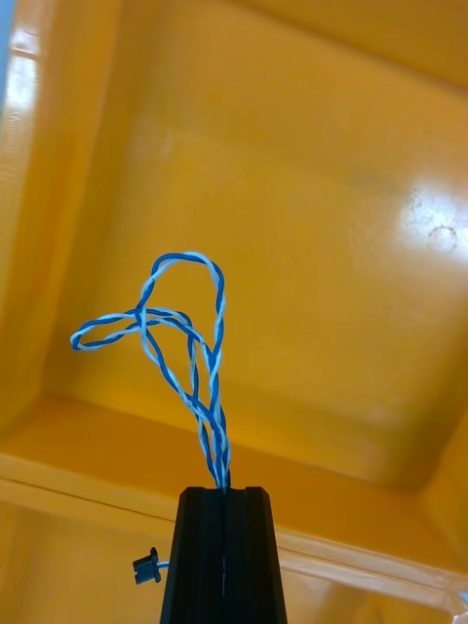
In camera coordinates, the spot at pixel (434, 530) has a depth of 268 millimeters.
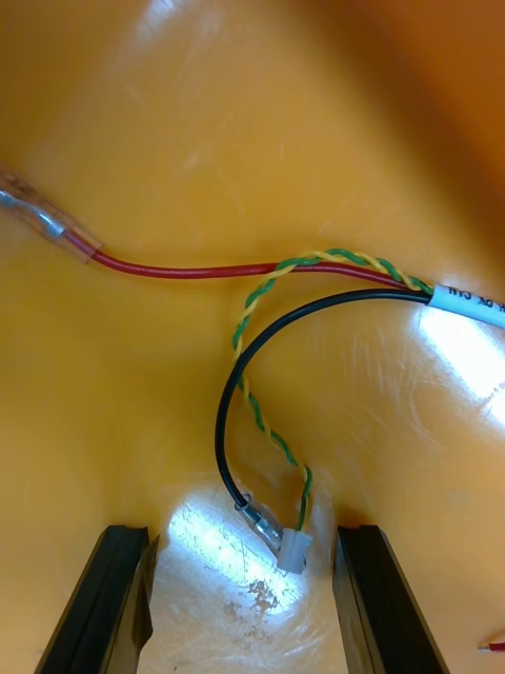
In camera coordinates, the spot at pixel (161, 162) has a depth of 74 millimeters.
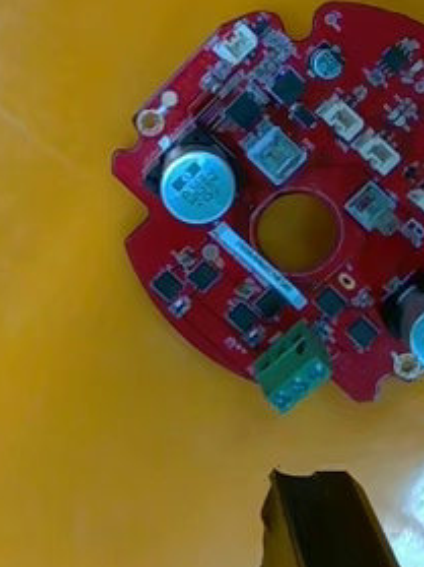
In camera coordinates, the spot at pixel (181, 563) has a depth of 214 millimeters.
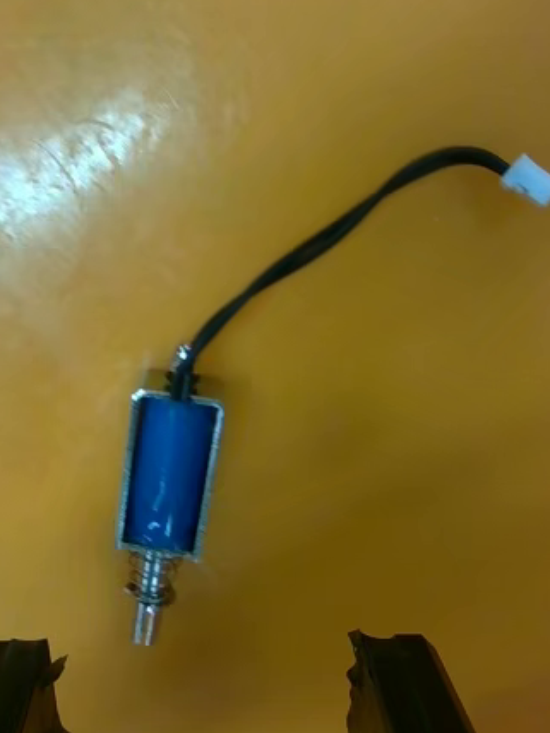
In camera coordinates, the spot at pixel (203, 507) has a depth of 118 millimeters.
